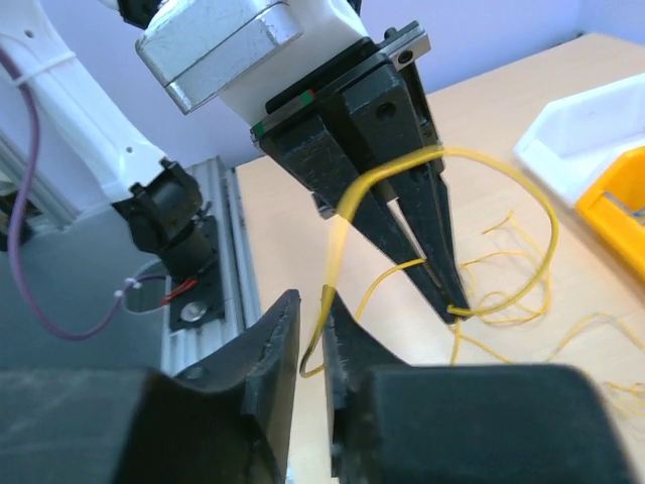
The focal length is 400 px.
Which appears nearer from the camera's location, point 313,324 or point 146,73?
point 313,324

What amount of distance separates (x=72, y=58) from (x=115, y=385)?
0.440 meters

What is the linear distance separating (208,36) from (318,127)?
54 millimetres

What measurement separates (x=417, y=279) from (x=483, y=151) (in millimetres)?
430

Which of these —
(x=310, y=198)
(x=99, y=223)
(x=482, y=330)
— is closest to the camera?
(x=482, y=330)

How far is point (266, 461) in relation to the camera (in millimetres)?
74

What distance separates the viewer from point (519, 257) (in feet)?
1.344

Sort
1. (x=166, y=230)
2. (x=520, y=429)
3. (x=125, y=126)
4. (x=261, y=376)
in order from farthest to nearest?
(x=166, y=230)
(x=125, y=126)
(x=261, y=376)
(x=520, y=429)

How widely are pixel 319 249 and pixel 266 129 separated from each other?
34.0cm

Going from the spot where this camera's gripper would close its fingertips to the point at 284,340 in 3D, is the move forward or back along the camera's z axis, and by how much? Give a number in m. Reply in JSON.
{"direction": "back", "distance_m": 0.050}

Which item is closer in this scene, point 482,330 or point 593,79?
point 482,330

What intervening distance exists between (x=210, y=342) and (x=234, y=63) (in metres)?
0.375

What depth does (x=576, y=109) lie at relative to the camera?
45.6cm

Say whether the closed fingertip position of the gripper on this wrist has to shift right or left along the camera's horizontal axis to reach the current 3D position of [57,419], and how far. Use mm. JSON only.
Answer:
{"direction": "left", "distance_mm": 16}

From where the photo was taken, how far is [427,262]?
0.614 ft

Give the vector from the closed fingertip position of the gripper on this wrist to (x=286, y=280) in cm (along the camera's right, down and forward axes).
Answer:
(-3.9, 2.4, 32.5)

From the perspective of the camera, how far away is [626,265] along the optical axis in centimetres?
37.1

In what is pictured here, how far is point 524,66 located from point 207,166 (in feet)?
1.959

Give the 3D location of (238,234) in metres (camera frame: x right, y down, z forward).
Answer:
(-0.122, -0.015, 0.565)

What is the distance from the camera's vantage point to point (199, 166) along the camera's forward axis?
74.1 centimetres

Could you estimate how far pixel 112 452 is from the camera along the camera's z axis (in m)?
0.030

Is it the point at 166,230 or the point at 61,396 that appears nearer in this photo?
the point at 61,396

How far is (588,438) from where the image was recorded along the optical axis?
0.099ft

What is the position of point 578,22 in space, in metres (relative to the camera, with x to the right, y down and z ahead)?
(0.487, -0.424, 0.752)

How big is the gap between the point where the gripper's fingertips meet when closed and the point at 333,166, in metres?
0.054

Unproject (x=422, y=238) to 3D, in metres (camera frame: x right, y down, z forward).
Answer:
(0.044, -0.003, 0.179)

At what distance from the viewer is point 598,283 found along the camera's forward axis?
0.367 meters
